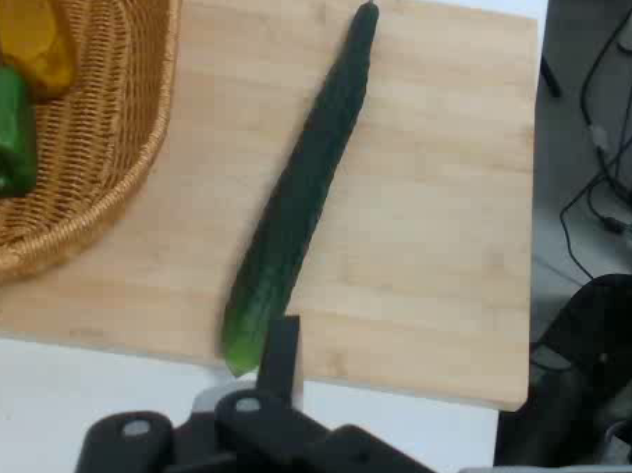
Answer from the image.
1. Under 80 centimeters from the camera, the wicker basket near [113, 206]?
yes
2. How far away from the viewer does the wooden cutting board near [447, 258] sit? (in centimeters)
approximately 62.5 centimeters
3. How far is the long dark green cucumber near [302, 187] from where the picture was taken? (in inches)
approximately 23.9 inches
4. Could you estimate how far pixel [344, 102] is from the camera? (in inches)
approximately 25.6 inches
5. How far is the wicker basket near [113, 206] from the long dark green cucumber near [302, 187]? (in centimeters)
approximately 13.4 centimeters
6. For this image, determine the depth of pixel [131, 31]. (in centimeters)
approximately 69.2 centimeters
